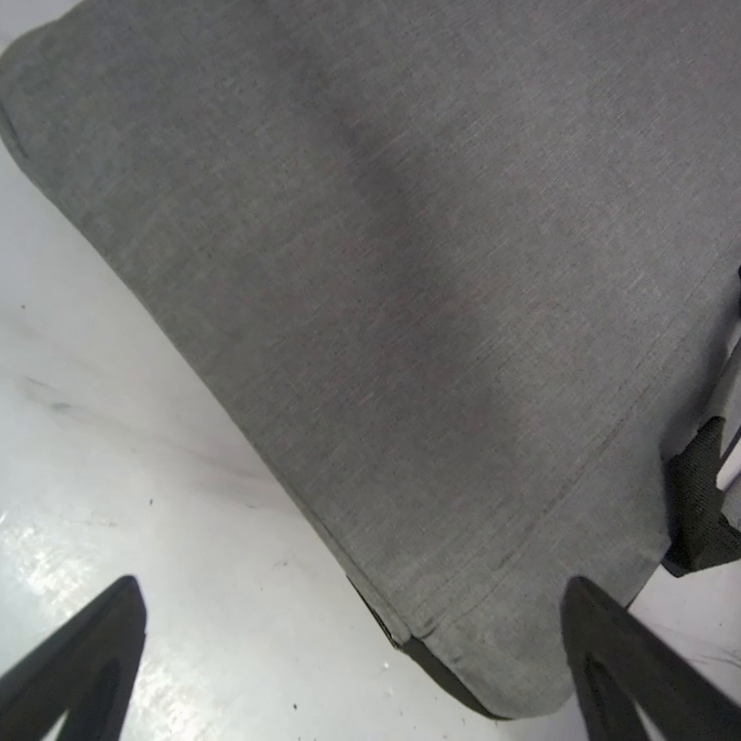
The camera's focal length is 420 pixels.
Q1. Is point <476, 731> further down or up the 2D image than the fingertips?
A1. Point <476, 731> is further down in the 2D image.

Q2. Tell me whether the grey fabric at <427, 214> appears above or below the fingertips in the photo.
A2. The grey fabric at <427, 214> appears above the fingertips in the photo.

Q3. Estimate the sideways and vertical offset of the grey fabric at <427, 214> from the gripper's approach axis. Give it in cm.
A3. It's 2.3 cm right and 6.7 cm up.

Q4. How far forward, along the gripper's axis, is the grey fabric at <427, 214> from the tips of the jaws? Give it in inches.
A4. 3.6 in or so.

